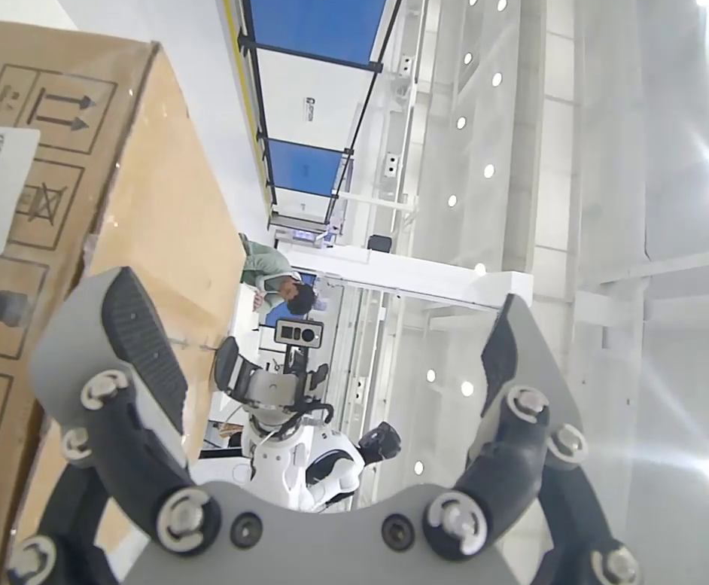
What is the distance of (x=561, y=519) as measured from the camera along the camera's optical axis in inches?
3.04

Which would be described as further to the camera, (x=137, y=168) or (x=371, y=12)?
(x=371, y=12)

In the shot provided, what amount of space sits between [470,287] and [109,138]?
5805 millimetres

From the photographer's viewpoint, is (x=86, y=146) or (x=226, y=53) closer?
(x=86, y=146)

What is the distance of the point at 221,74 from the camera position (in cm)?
246.5

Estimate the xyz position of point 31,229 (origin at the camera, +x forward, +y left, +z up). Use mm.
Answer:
(111, 112, 22)

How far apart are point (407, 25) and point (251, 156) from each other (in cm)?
470.6

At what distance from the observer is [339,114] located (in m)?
3.364

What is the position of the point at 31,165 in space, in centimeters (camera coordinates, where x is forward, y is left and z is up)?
(11.4, 11.7, 4.6)

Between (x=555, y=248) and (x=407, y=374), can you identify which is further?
(x=407, y=374)

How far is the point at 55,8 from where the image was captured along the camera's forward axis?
24.1 centimetres

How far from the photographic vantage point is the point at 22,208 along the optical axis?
0.112 meters

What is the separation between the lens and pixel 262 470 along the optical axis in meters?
0.480

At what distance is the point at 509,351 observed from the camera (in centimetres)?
10.8

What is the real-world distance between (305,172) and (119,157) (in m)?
4.718

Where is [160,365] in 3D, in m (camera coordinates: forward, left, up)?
(0.094, 0.053, -0.020)

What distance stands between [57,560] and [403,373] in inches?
272.42

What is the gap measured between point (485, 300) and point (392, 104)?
3.903 metres

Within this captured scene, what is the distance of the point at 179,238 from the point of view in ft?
0.657

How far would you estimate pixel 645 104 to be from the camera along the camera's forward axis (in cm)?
423.6

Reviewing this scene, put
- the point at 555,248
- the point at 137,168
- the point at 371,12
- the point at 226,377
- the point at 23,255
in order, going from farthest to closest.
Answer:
the point at 555,248
the point at 371,12
the point at 226,377
the point at 137,168
the point at 23,255

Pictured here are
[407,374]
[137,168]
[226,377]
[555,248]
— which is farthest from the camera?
[407,374]

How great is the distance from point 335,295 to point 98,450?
7.164 m
